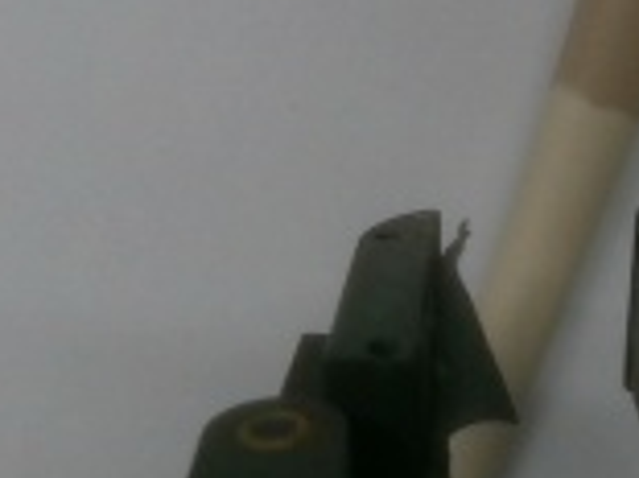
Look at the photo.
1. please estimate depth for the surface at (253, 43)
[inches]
6.6 inches
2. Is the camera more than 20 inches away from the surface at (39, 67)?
no
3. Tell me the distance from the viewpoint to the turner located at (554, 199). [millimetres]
144 millimetres
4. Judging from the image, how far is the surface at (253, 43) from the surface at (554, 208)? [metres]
0.063 metres
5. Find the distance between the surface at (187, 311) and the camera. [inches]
6.6 inches
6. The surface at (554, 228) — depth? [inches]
5.7 inches
